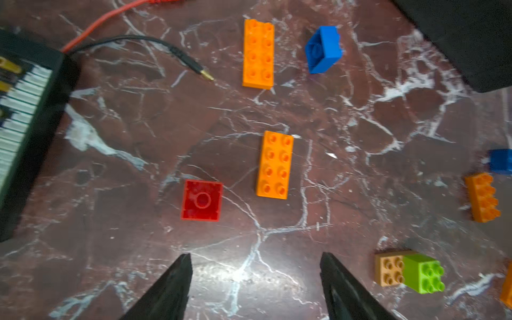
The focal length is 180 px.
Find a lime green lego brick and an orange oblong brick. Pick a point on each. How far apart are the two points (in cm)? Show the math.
Lime green lego brick: pixel (424, 271), depth ≈ 20.1 cm
Orange oblong brick: pixel (258, 31), depth ≈ 18.8 cm
Difference across the image ≈ 30.8 cm
Depth difference = 20.1 - 18.8 = 1.3 cm
Distance = √(difference across the image² + depth difference²) = √(30.8² + 1.3²) = 30.8 cm
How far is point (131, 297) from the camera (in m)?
0.157
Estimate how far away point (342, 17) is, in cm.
23.0
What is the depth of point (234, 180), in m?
0.185
